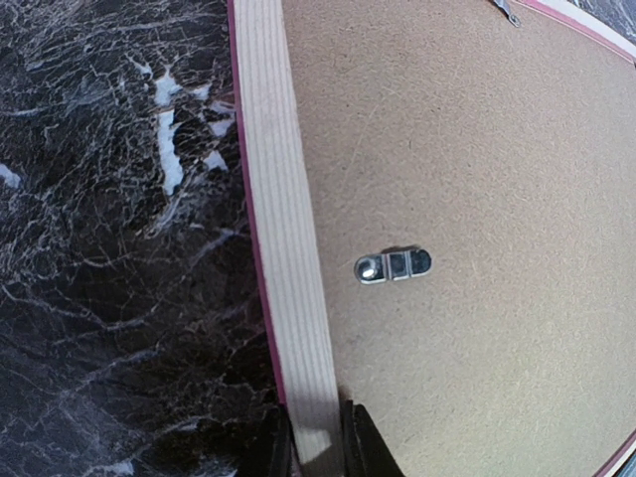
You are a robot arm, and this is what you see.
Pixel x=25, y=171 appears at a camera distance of 81 mm.
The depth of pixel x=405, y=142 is 104 mm.
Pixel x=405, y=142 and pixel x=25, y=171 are 124 mm apart.
